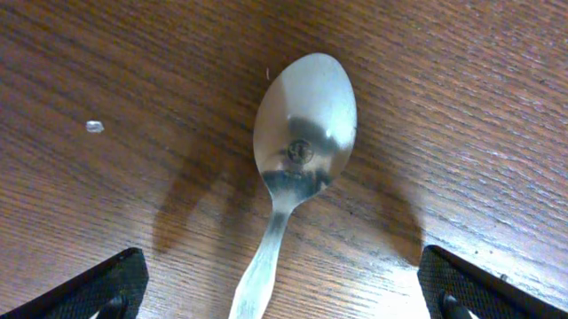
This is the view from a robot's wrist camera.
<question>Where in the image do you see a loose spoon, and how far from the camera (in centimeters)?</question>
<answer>(305, 133), 8 cm</answer>
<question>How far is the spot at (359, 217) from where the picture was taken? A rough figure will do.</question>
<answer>approx. 10 cm</answer>
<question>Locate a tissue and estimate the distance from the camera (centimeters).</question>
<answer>I can't see the tissue here.</answer>
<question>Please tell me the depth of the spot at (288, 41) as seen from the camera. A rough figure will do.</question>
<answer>approx. 8 cm</answer>
